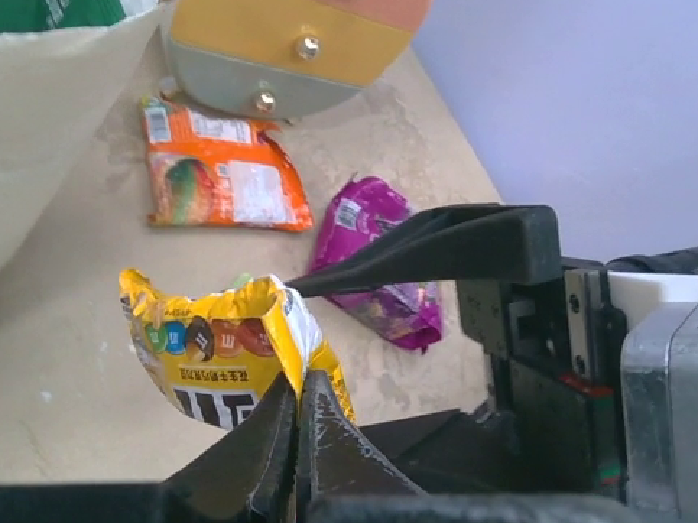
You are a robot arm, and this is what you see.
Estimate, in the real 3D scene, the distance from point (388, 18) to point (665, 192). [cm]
48.7 centimeters
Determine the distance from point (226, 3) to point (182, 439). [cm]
34.4 centimeters
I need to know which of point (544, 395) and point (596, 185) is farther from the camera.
point (596, 185)
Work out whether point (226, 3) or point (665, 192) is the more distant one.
point (665, 192)
